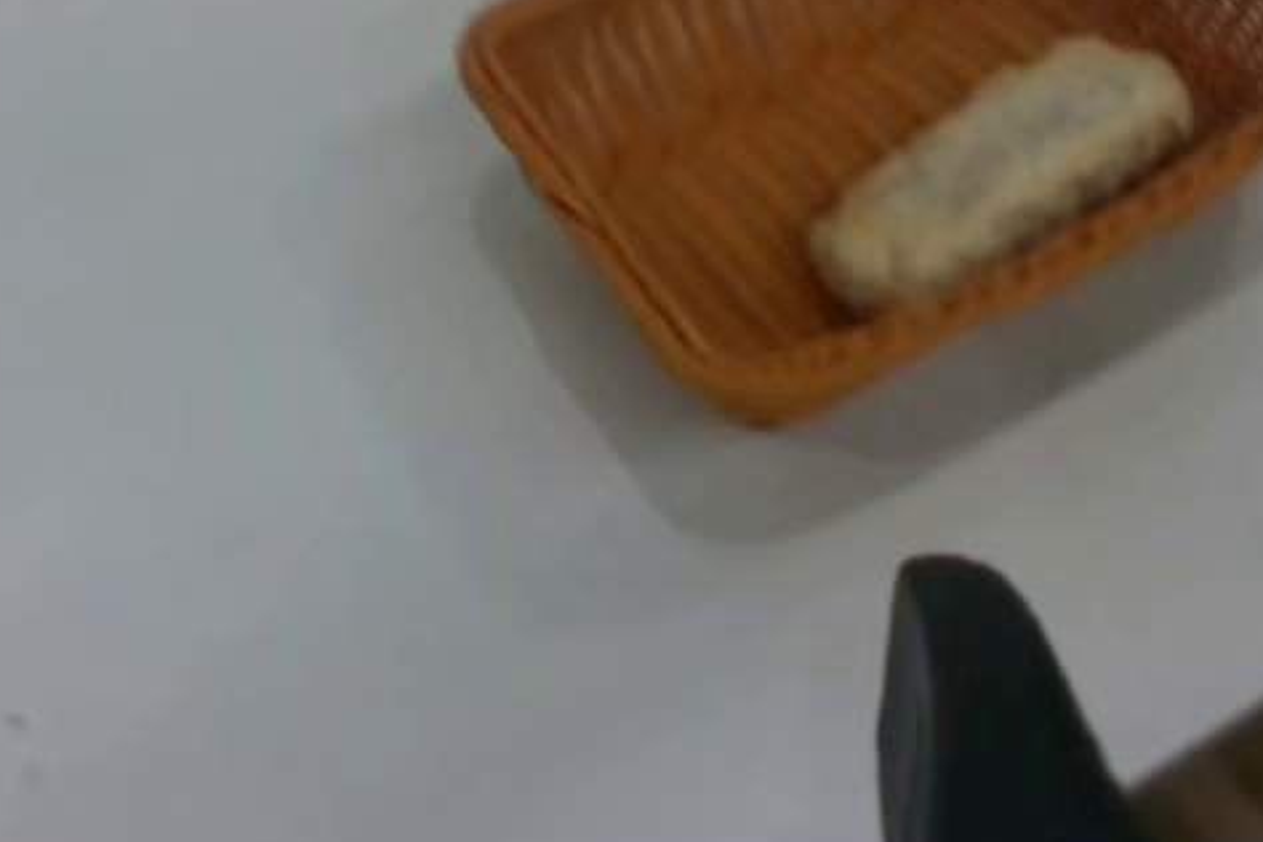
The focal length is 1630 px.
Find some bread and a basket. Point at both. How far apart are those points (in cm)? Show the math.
Bread: at (1008, 169), depth: about 55.4 cm
Basket: at (595, 97), depth: about 62.2 cm
Offset across the image: about 14.1 cm
Depth offset = 62.2 - 55.4 = 6.8 cm
Distance = sqrt(offset across the image^2 + depth offset^2) = sqrt(14.1^2 + 6.8^2) = 15.7 cm
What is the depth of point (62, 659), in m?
0.56
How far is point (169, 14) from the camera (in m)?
0.75
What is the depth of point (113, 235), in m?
0.68
